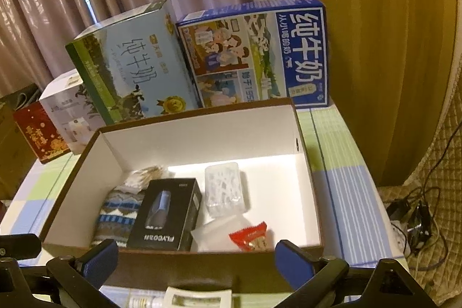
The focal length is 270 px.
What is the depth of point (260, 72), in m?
0.499
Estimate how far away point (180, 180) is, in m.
0.422
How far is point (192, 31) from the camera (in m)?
0.456
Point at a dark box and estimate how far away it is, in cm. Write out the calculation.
Position in the image: (168, 212)
Endpoints: (139, 208), (195, 220)
Size in the image = sqrt((195 - 139)^2 + (220 - 208)^2) = 57 px
True size: about 8.7 cm
Depth = focal length * true size / size in the image = 270 * 8.7 / 57 = 41.2 cm
